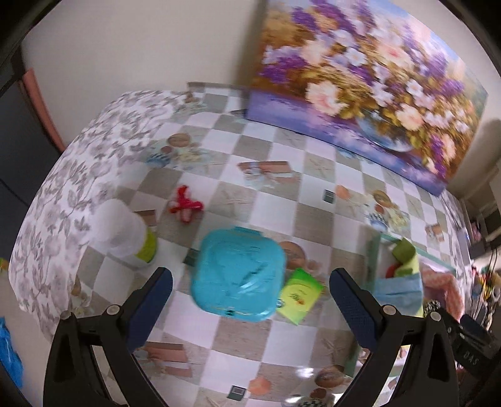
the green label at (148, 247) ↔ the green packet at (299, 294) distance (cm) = 19
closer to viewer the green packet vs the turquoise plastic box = turquoise plastic box
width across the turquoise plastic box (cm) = 8
